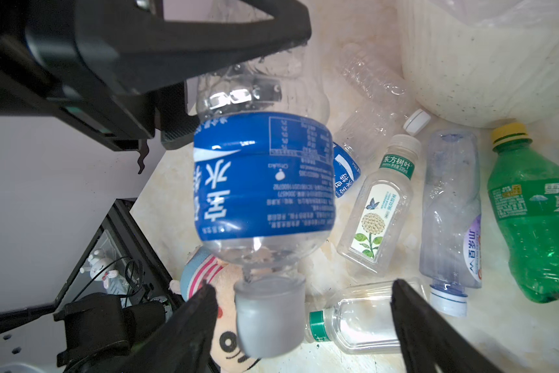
Would 'it's to the left of the blue-labelled bottle near <264, 178>' be a correct hint for locating the square bottle near <377, 212> in this photo? -> no
If you sort the square bottle near <377, 212> and the blue-labelled bottle near <264, 178> by x ascending, which is at index 0, the blue-labelled bottle near <264, 178> or the square bottle near <377, 212>? -> the blue-labelled bottle
